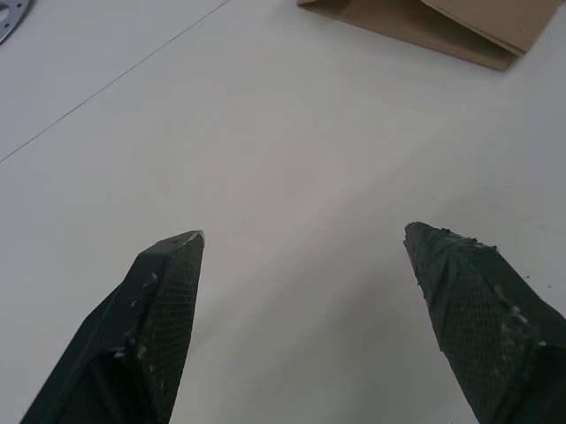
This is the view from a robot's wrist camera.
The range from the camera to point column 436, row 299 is 8.6 centimetres.
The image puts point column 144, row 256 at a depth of 7.5 centimetres.
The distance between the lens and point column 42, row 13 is 35.8 centimetres.
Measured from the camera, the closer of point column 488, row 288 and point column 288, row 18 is point column 488, row 288.
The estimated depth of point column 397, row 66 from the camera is 21.1 centimetres.
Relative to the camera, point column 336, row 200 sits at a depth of 17.9 centimetres.
